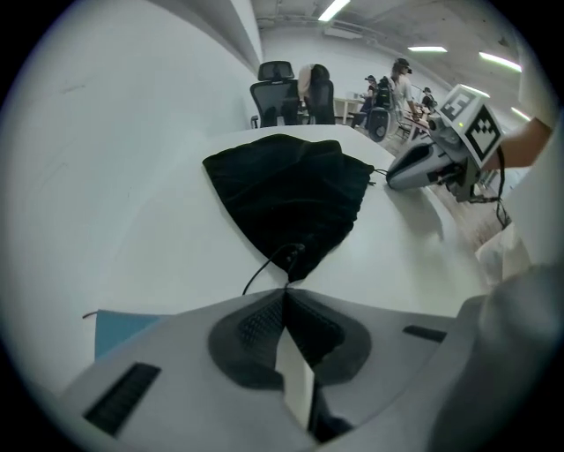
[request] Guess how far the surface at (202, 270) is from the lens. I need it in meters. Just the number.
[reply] 0.131
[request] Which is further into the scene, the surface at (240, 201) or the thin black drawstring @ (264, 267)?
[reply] surface at (240, 201)
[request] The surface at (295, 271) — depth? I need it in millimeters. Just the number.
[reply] 124
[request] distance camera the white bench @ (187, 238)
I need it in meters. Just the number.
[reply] 0.159
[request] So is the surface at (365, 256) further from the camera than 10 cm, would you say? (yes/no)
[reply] yes
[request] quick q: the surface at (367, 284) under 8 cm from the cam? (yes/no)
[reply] no
